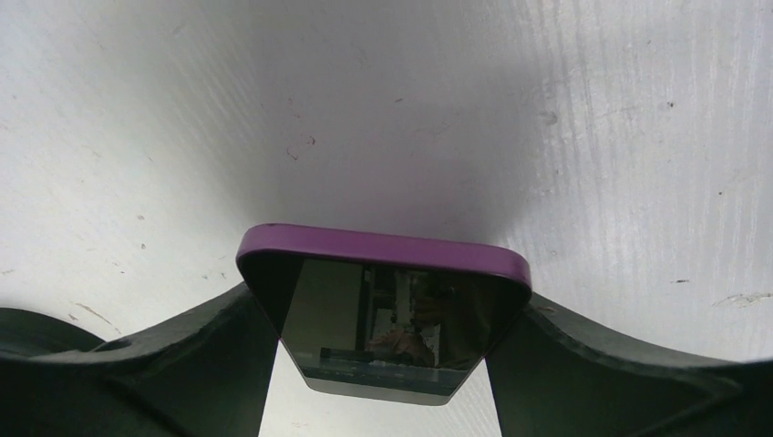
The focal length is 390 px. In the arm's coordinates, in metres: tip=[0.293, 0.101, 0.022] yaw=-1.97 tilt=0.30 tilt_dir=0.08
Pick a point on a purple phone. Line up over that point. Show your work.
Purple phone: at (390, 307)
Where the gripper would land: (383, 268)
Gap right in the image ~ 0.007 m
Gap up in the image ~ 0.018 m (measured in the arm's xy plane; from this camera angle, the point appears below the landing spot)
Image right, in the arm's axes = (cos(yaw), sin(yaw)) = (cos(-1.97), sin(-1.97)) = (-0.389, -0.921)
Image up, in the arm's axes = (-sin(yaw), cos(yaw)) = (0.921, -0.389)
Move = gap right * image right + gap up * image up = 0.007 * (-0.389, -0.921) + 0.018 * (0.921, -0.389) = (0.014, -0.013) m
Target = tip + move = (0.293, 0.101) + (0.014, -0.013) = (0.307, 0.088) m
Distance to move = sqrt(0.014**2 + (-0.013)**2) = 0.019 m
Lined up to begin with (within 0.02 m)? 0.019 < 0.02, so yes
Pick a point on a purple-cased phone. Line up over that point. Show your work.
Purple-cased phone: at (304, 240)
Where the gripper would land: (383, 268)
Gap right in the image ~ -0.013 m
Gap up in the image ~ 0.042 m
Image right, in the arm's axes = (cos(yaw), sin(yaw)) = (cos(-1.97), sin(-1.97)) = (-0.389, -0.921)
Image up, in the arm's axes = (-sin(yaw), cos(yaw)) = (0.921, -0.389)
Move = gap right * image right + gap up * image up = -0.013 * (-0.389, -0.921) + 0.042 * (0.921, -0.389) = (0.044, -0.004) m
Target = tip + move = (0.293, 0.101) + (0.044, -0.004) = (0.337, 0.097) m
Distance to move = sqrt(0.044**2 + (-0.004)**2) = 0.044 m
Lined up to begin with (within 0.02 m)? 0.044 >= 0.02, so no
